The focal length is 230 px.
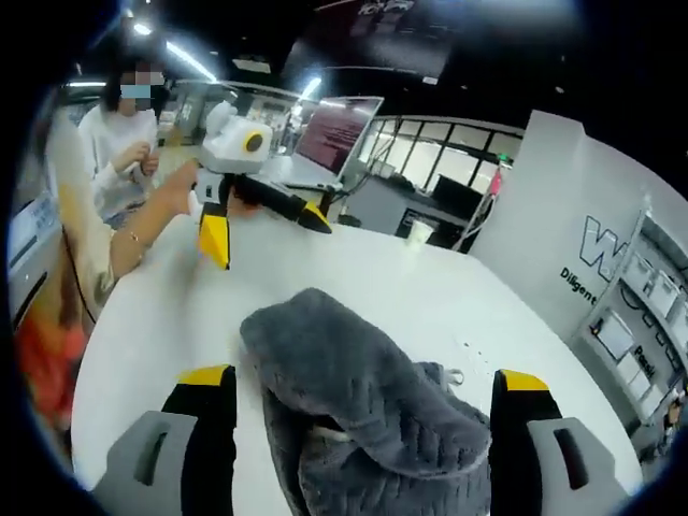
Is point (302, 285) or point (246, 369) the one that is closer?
point (246, 369)

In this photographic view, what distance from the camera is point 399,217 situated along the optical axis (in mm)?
2241

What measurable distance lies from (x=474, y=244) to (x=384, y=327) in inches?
103.64

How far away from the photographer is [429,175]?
410.8 centimetres

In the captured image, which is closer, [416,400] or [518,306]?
[416,400]

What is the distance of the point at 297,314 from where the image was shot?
0.643 feet

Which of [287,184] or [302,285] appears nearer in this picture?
[302,285]

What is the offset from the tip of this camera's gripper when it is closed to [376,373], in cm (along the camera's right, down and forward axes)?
(0.6, 3.0, 4.1)

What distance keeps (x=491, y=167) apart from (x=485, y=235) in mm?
1466

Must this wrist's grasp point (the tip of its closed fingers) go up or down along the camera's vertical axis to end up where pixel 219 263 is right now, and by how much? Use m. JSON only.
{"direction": "up", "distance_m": 0.058}

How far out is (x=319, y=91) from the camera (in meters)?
3.885

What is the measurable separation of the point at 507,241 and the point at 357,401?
2.712 meters

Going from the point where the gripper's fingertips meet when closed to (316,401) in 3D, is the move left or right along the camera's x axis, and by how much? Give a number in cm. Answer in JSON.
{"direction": "left", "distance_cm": 3.9}

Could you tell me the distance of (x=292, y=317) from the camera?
0.192 metres

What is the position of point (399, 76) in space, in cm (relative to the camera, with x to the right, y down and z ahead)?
(90.5, -389.4, 335.3)

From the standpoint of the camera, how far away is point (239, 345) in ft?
0.747

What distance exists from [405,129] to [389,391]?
5.769 metres

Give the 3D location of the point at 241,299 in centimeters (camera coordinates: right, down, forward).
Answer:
(-15.9, 4.4, 29.0)

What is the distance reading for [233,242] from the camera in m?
0.400

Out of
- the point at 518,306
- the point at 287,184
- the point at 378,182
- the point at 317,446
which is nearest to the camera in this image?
the point at 317,446

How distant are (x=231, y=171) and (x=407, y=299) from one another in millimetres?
383

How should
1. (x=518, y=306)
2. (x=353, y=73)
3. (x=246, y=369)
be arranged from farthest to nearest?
(x=353, y=73)
(x=518, y=306)
(x=246, y=369)

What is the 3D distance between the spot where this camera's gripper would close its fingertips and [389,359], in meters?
0.060

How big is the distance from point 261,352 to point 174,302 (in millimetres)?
172

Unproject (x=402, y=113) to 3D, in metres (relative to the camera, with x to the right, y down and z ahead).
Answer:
(1.114, -3.615, 4.350)

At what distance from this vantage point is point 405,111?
166.76 inches

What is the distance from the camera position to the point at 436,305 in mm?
468
